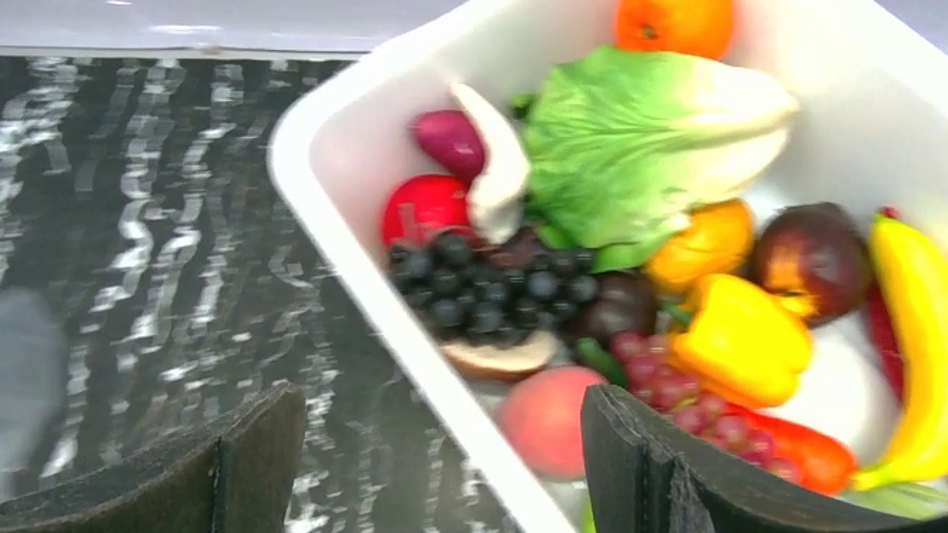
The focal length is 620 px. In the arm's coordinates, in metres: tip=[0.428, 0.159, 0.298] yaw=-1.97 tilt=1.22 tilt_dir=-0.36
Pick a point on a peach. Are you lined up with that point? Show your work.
Peach: pixel (539, 409)
Where the gripper would land, going straight down: (486, 464)
Gap right in the image ≈ 0.027 m
Gap up in the image ≈ 0.040 m
Image right, in the arm's axes = (cos(yaw), sin(yaw)) = (cos(-1.97), sin(-1.97)) = (-0.389, -0.921)
Image up, in the arm's axes = (-sin(yaw), cos(yaw)) = (0.921, -0.389)
Move = gap right * image right + gap up * image up = 0.027 * (-0.389, -0.921) + 0.040 * (0.921, -0.389) = (0.026, -0.040) m
New position = tip + move = (0.428, 0.159) + (0.026, -0.040) = (0.454, 0.119) m
Distance to move = sqrt(0.026^2 + (-0.040)^2) = 0.048 m
Lined up (within 0.02 m)? 0.048 >= 0.02, so no
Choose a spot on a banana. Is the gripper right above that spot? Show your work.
Banana: pixel (934, 438)
Where the gripper would land, going straight down: (486, 464)
Gap right in the image ≈ 0.249 m
Gap up in the image ≈ 0.018 m
Image right, in the arm's axes = (cos(yaw), sin(yaw)) = (cos(-1.97), sin(-1.97)) = (-0.389, -0.921)
Image up, in the arm's axes = (-sin(yaw), cos(yaw)) = (0.921, -0.389)
Move = gap right * image right + gap up * image up = 0.249 * (-0.389, -0.921) + 0.018 * (0.921, -0.389) = (-0.080, -0.236) m
New position = tip + move = (0.428, 0.159) + (-0.080, -0.236) = (0.348, -0.077) m
Distance to move = sqrt((-0.080)^2 + (-0.236)^2) = 0.249 m
Lined up (within 0.02 m)? 0.249 >= 0.02, so no
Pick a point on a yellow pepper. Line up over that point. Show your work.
Yellow pepper: pixel (744, 345)
Where the gripper would land, going straight down: (486, 464)
Gap right in the image ≈ 0.149 m
Gap up in the image ≈ 0.074 m
Image right, in the arm's axes = (cos(yaw), sin(yaw)) = (cos(-1.97), sin(-1.97)) = (-0.389, -0.921)
Image up, in the arm's axes = (-sin(yaw), cos(yaw)) = (0.921, -0.389)
Move = gap right * image right + gap up * image up = 0.149 * (-0.389, -0.921) + 0.074 * (0.921, -0.389) = (0.010, -0.166) m
New position = tip + move = (0.428, 0.159) + (0.010, -0.166) = (0.438, -0.007) m
Distance to move = sqrt(0.010^2 + (-0.166)^2) = 0.166 m
Lined up to begin with (within 0.02 m)? 0.166 >= 0.02, so no
